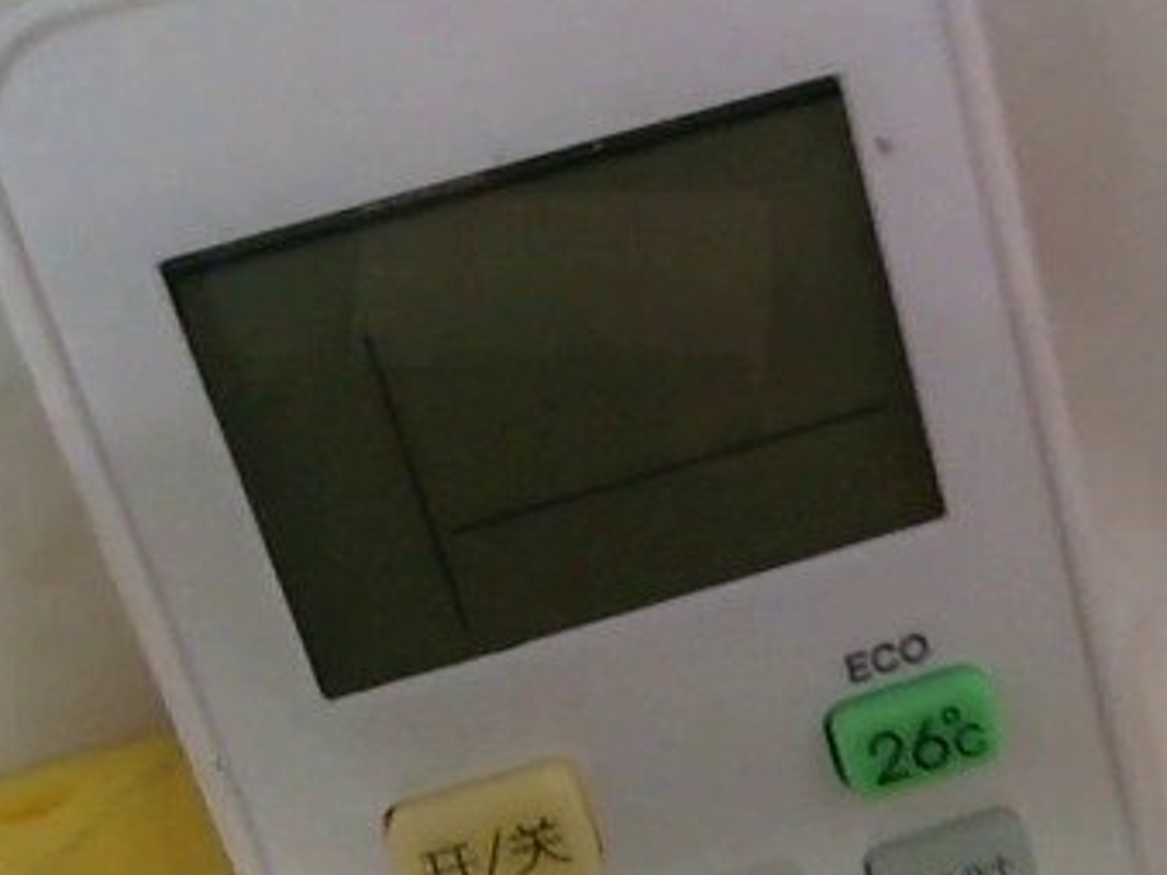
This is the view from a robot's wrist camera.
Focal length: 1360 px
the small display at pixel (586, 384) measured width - 2.7 centimeters.
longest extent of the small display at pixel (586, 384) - 3.9 centimeters.
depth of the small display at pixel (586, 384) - 7.9 centimeters.
